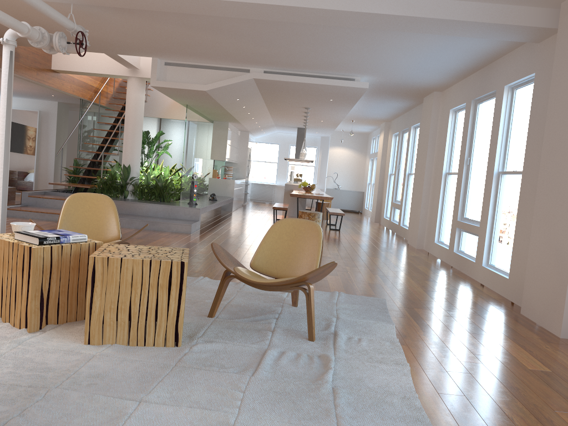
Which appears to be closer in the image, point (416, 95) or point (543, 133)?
point (543, 133)

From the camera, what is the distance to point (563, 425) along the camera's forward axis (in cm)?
237

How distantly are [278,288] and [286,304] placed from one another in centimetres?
75

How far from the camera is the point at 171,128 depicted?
13.3 metres

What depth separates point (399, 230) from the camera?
418 inches

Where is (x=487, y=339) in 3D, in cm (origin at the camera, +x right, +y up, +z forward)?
(151, -94, 364)

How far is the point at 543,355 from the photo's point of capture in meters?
3.39

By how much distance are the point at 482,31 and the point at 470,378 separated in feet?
11.3

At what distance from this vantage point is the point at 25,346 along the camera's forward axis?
2.68m

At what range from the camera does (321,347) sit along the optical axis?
3134 mm

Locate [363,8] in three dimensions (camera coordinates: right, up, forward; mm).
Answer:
(731, 1883, 4518)

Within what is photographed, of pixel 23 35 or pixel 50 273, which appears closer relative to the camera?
pixel 50 273

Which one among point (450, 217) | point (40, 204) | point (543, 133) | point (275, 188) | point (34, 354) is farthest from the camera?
point (275, 188)

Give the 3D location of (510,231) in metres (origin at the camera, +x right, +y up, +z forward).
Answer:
(2.48, -0.20, 5.38)

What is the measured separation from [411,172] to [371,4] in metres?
6.33

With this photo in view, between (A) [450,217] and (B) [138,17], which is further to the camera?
(A) [450,217]

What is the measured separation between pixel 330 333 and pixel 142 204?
5.78 metres

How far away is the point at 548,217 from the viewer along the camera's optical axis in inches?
166

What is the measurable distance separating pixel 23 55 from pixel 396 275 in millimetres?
6810

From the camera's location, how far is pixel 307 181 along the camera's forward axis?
700 inches

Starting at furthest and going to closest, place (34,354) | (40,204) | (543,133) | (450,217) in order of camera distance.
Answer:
(40,204) → (450,217) → (543,133) → (34,354)

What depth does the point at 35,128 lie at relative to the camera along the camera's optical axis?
1211cm

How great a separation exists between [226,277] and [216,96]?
17.9ft
